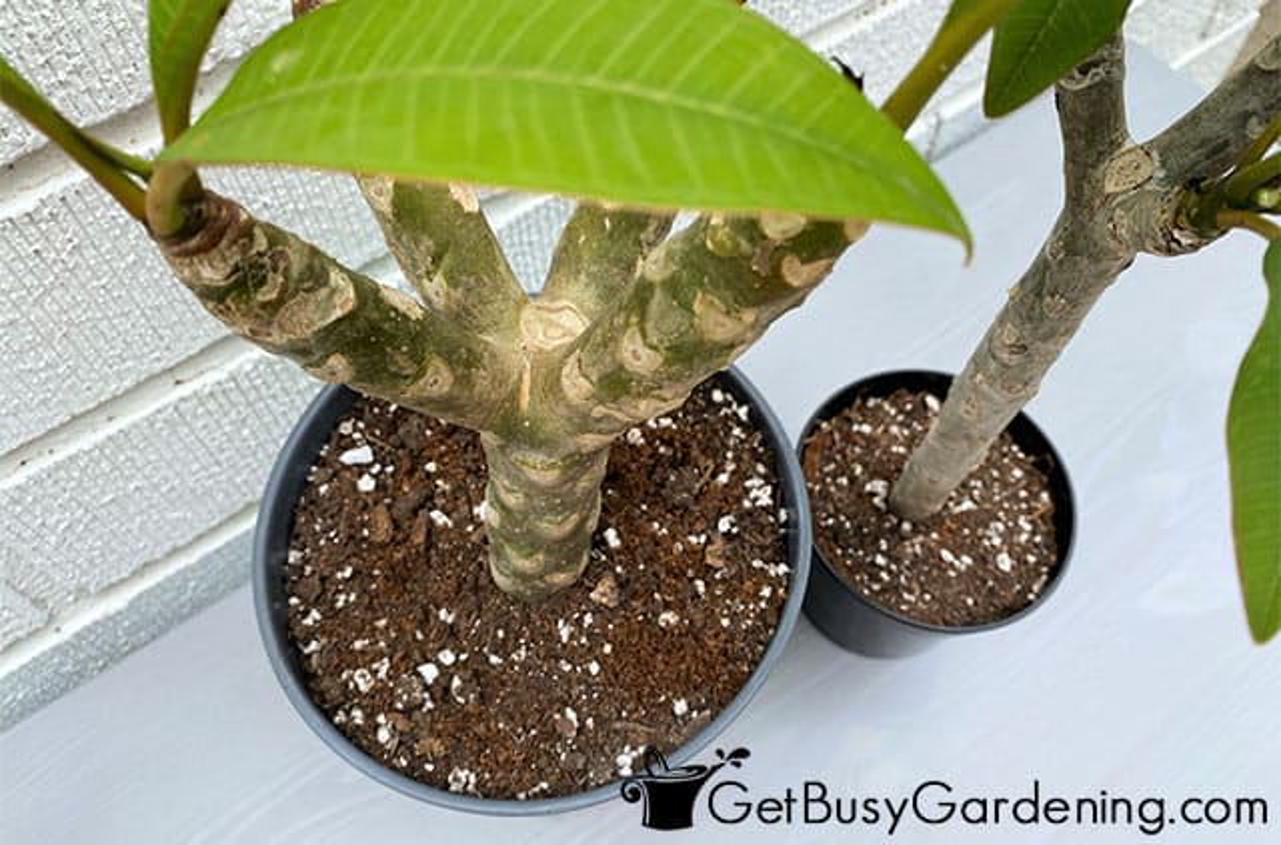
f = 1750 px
**Question:** Judging by the image, how wide do you think the thick green stem at 335,315 is? Use cm. No need to be exact.
**Answer:** 3

**Question:** What is the distance between the thick green stem at 335,315 and the black plastic pot at 293,665, measured point to point? Use cm. No need to be exact.
**Answer:** 25

**Question:** How broad is the black plastic pot at 293,665? Use cm. No need to be exact.
**Answer:** 22

**Question:** I'm trying to tell which is farther from the camera, the black plastic pot at 293,665 or the thick green stem at 335,315.
**Answer:** black plastic pot

